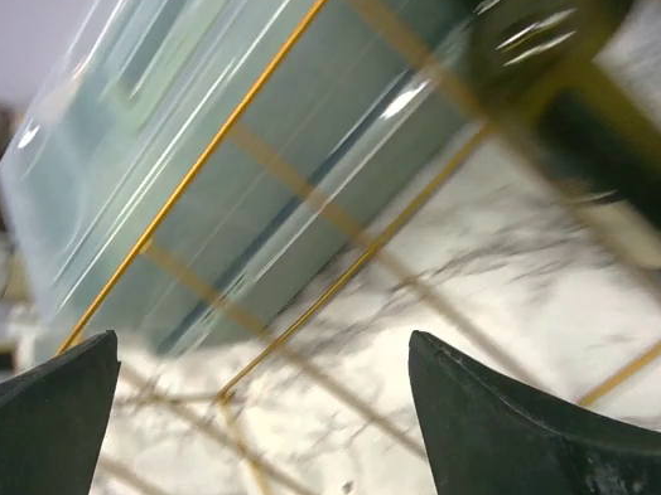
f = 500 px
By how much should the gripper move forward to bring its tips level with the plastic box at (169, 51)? Around 199 mm forward.
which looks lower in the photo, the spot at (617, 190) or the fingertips In the photo, the fingertips appear lower than the spot at (617, 190).
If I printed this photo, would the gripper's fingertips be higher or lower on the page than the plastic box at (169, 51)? In the photo, the gripper's fingertips appear lower than the plastic box at (169, 51).
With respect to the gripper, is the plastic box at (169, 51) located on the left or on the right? Looks like left.
